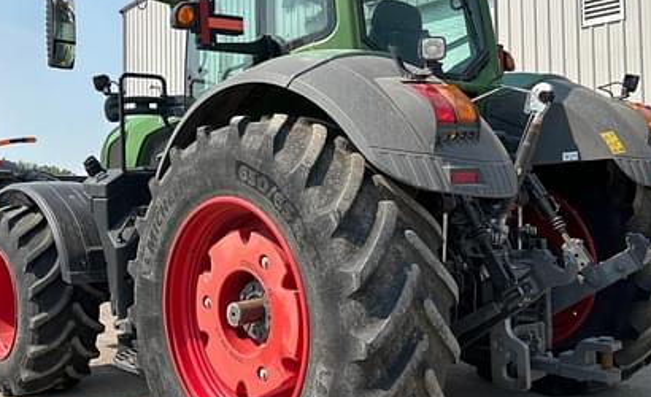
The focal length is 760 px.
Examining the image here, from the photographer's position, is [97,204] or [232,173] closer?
[232,173]

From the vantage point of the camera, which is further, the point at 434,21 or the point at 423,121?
the point at 434,21

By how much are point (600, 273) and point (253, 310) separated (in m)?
1.53

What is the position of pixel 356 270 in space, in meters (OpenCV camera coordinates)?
(0.10, 0.23, 2.44)

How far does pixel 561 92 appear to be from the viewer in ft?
12.5

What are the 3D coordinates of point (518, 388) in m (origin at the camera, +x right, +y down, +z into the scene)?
(0.74, 0.72, 2.94)

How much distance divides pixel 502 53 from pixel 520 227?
1455mm

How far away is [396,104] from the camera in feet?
8.57

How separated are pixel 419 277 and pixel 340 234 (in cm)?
29

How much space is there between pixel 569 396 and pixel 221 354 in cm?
222

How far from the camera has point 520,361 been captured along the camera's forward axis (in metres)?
2.96

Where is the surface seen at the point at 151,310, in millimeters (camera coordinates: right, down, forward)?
(-738, 474, 3228)

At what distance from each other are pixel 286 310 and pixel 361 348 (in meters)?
0.50

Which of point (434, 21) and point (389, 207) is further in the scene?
point (434, 21)

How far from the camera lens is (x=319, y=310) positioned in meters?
2.56

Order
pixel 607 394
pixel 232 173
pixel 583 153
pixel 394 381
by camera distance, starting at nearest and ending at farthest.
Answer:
1. pixel 394 381
2. pixel 232 173
3. pixel 583 153
4. pixel 607 394

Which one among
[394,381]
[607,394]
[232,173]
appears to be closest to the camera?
[394,381]

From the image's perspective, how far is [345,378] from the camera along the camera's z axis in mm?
2469

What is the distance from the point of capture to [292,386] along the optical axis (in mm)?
2906

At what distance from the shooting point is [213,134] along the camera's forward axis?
9.83ft

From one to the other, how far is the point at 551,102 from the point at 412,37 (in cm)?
74

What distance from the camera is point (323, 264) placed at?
254 centimetres

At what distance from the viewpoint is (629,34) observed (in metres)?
12.8
